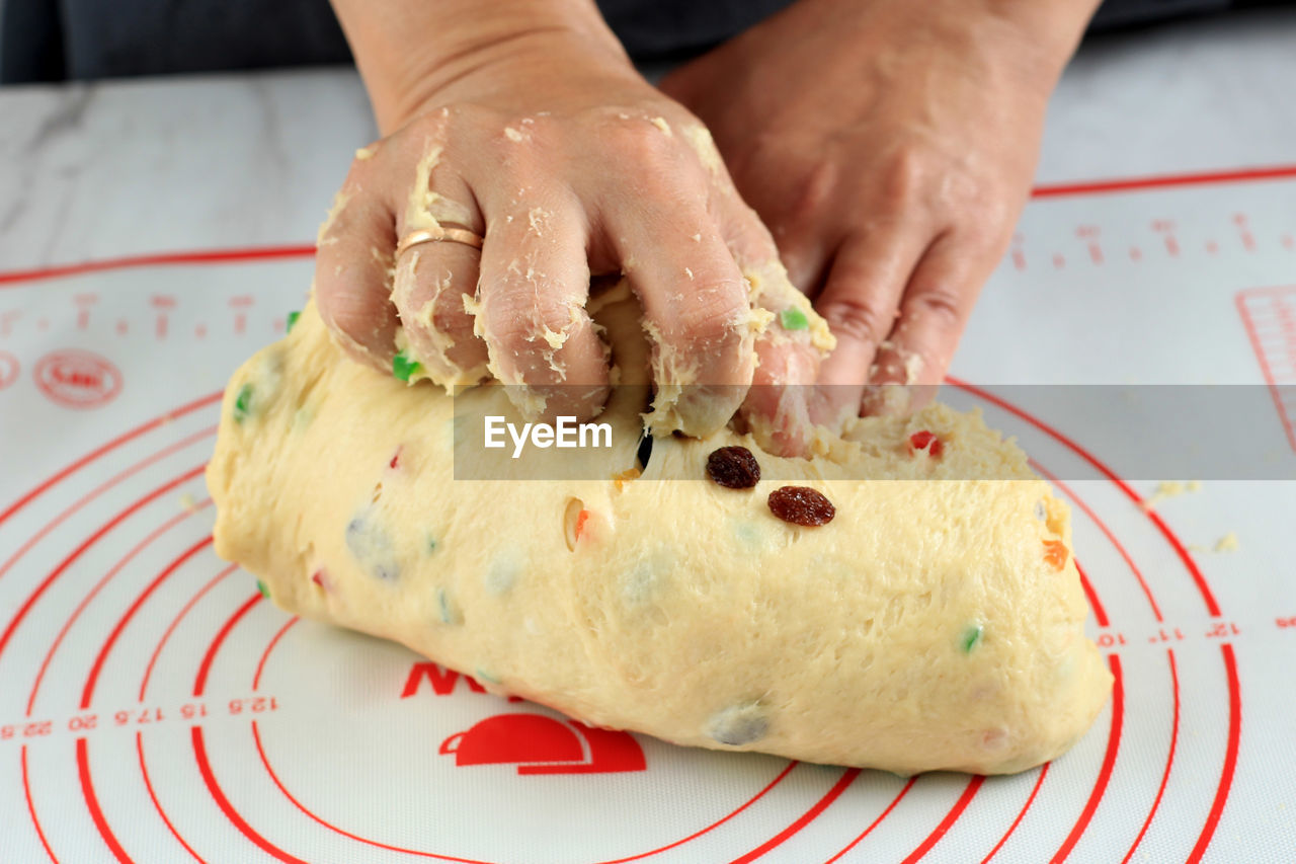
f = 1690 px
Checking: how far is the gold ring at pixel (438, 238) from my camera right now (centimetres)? 38
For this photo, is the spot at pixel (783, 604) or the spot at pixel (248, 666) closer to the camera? spot at pixel (783, 604)
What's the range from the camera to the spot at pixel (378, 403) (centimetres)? 43
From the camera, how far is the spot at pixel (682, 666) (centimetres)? 39
